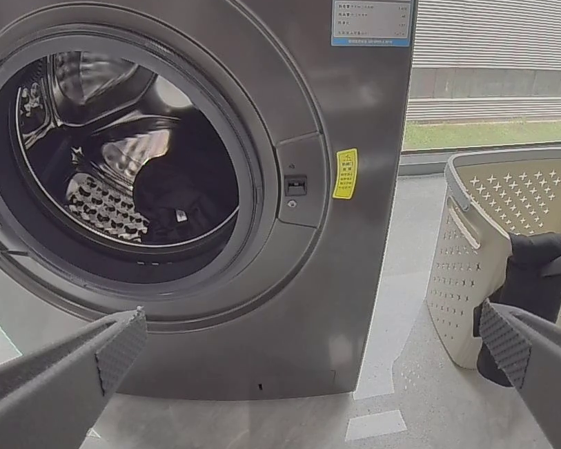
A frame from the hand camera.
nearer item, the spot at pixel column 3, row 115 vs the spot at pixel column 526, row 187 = The spot at pixel column 3, row 115.
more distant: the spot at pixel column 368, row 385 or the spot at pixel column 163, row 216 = The spot at pixel column 368, row 385.
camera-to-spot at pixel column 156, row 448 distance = 56.9 cm.
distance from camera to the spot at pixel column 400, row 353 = 69.4 cm.
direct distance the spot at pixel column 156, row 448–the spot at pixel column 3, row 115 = 55.4 cm.
